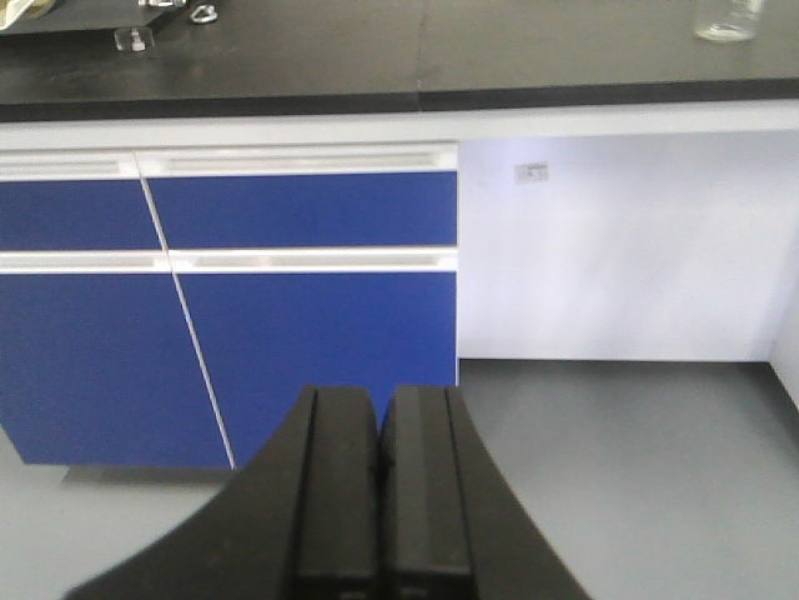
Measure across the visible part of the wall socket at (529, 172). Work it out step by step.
Actual span ≈ 5.8 cm
Opposite edges: (515, 174), (547, 170)
Apparent span = sqrt((547 - 515)^2 + (174 - 170)^2) = 32 px
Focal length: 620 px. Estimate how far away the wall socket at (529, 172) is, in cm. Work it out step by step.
Distance from the camera = focal length * actual span / apparent span = 620 * 5.8 / 32 = 112.4 cm
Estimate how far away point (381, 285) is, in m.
0.829
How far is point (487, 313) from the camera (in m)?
1.325
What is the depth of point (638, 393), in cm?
132.5
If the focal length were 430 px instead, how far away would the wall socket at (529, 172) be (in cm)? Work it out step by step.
Distance from the camera = focal length * actual span / apparent span = 430 * 5.8 / 32 = 77.9 cm
